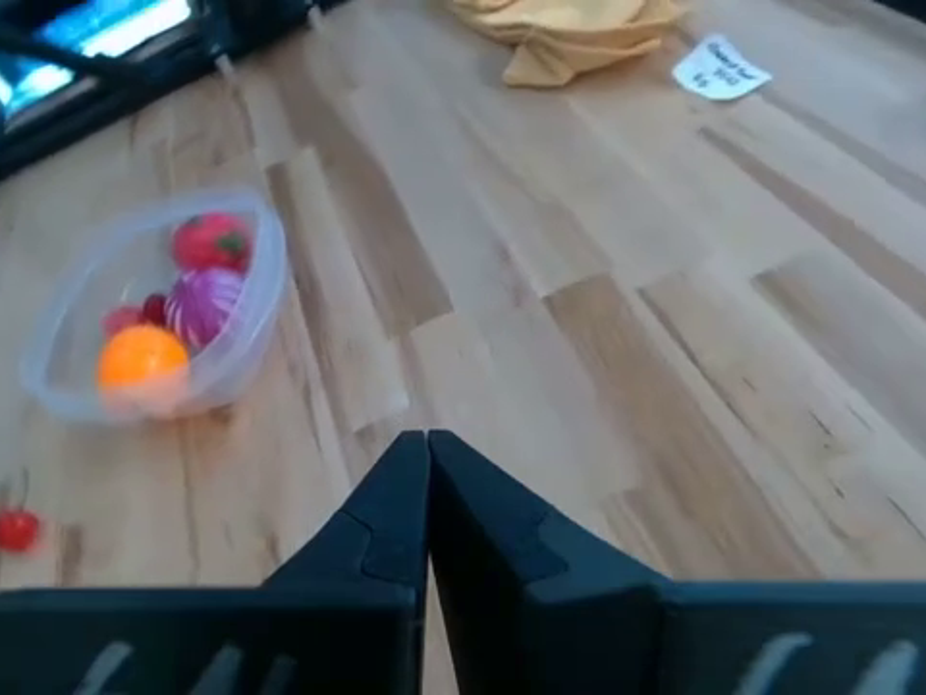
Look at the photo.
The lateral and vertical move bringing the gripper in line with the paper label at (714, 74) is 20.6 cm right and 8.1 cm up.
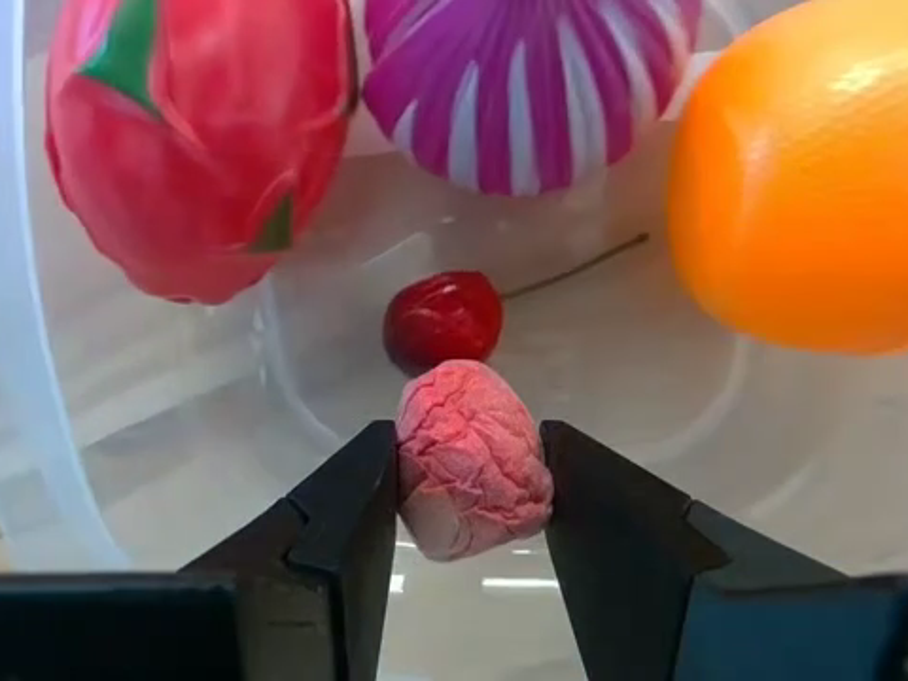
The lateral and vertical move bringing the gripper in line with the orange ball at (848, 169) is 4.6 cm right and 5.0 cm up.
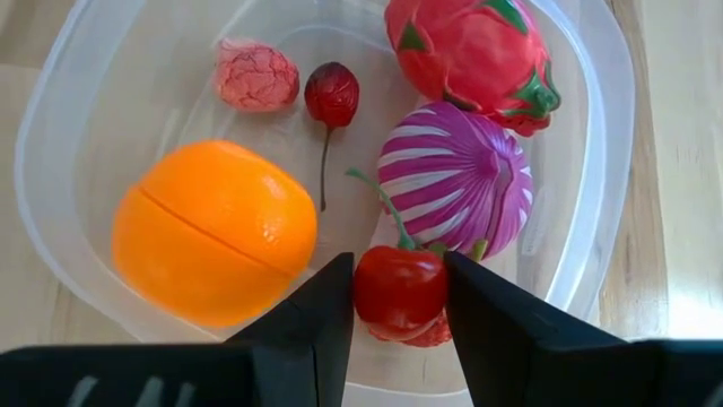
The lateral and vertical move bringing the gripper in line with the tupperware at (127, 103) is 10.1 cm left and 4.3 cm up.
